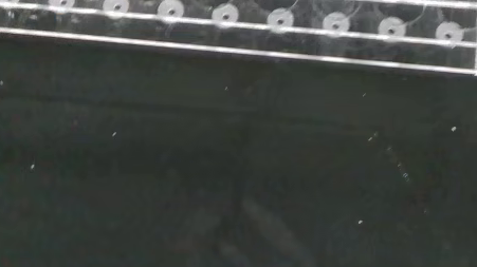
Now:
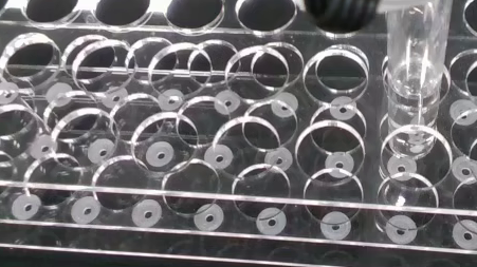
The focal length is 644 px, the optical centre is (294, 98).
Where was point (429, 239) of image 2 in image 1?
[359, 31]
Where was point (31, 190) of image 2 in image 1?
out of view
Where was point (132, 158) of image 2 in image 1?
out of view
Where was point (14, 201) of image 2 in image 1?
out of view
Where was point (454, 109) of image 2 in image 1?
out of view
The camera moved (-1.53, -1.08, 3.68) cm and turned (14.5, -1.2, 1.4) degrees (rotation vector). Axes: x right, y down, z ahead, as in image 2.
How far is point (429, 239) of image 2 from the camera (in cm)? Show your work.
Same point in image 1: (359, 31)
Lens distortion: small
Corrected for the turn = (359, 31) rotated by (-14.5, 1.2, -1.4) degrees = (373, 193)
Parallax in x = 373 − 429 = -56 px
Pixels from centre = 373 − 294 = 79 px
Depth = (focal length × move right − pixels from centre × move ahead) / parallax = (644 × (-1.53) − 79 × 3.68) / (-56) = (-985.32 − 290.72) / (-56) = -1276.04 / (-56) = 22.8 cm
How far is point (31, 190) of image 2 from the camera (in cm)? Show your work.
Same point in image 1: out of view, so can't triangulate
Depth by eye ≈ 25.6 cm
